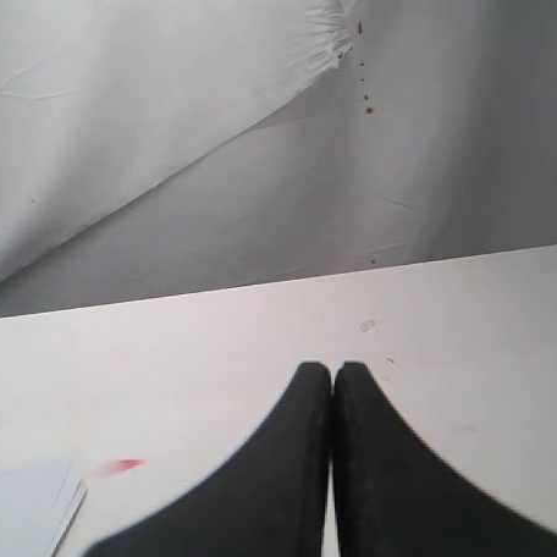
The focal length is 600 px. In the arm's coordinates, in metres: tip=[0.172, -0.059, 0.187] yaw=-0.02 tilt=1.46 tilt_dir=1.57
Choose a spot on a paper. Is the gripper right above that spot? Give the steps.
Paper: at (0, 522)
Where the gripper would land: below the image
Gap right in the image: about -0.240 m
Gap up in the image: about 0.191 m
Image right, in the arm's axes = (cos(yaw), sin(yaw)) = (cos(-0.02), sin(-0.02)) = (1.000, -0.020)
Image up, in the arm's axes = (-sin(yaw), cos(yaw)) = (0.020, 1.000)
Move = gap right * image right + gap up * image up = -0.240 * (1.000, -0.020) + 0.191 * (0.020, 1.000) = (-0.236, 0.196) m
Target = tip + move = (0.172, -0.059) + (-0.236, 0.196) = (-0.064, 0.137) m
Distance to move = sqrt((-0.236)^2 + 0.196^2) = 0.307 m
Lined up (within 0.02 m)? 0.307 >= 0.02, so no
